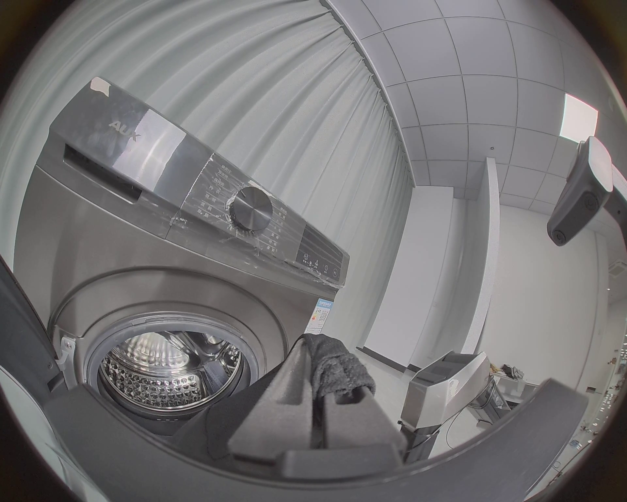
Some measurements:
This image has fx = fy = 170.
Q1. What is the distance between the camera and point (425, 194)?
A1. Depth: 2486 millimetres.

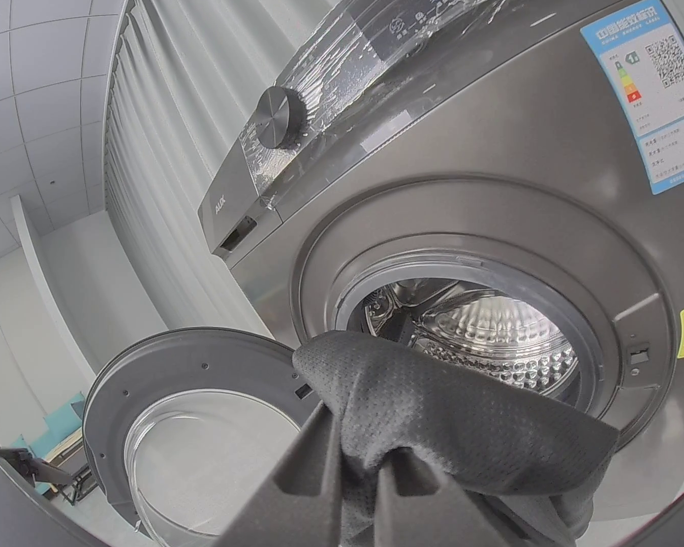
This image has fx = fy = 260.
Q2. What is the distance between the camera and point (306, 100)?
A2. Depth: 197 millimetres.

